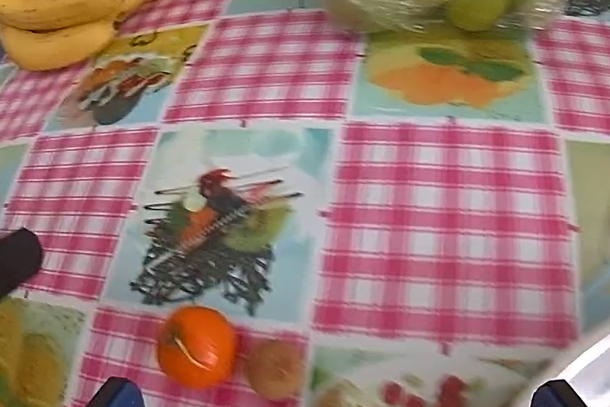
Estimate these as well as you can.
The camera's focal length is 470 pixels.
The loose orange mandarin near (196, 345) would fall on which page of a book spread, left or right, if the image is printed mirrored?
Right.
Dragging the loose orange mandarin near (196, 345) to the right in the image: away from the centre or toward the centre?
Toward the centre.
